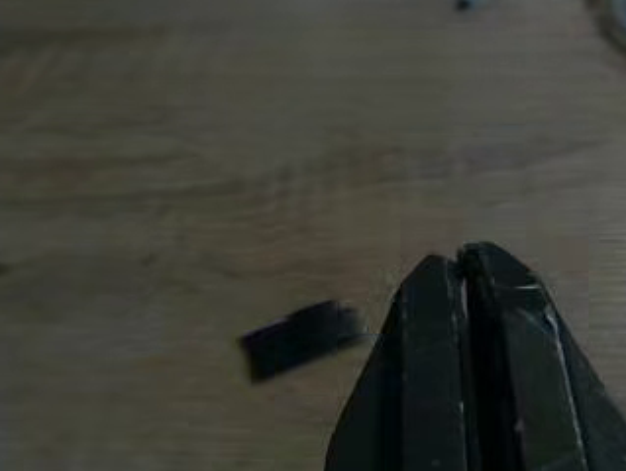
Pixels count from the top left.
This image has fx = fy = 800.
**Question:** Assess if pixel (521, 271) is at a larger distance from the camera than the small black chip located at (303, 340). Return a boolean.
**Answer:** false

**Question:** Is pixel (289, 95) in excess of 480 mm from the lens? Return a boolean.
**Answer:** false

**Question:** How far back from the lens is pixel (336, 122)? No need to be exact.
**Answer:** The camera is 32 cm from pixel (336, 122).

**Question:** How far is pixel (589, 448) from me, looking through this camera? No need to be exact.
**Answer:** It's 7 cm away.

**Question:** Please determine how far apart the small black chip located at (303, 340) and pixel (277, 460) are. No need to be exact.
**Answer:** Estimated: 4 cm.

